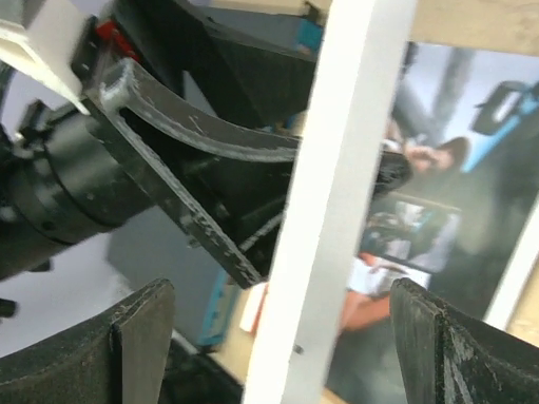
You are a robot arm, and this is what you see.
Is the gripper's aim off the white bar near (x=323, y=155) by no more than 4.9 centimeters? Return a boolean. True
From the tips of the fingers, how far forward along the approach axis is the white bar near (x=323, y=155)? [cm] 3.4
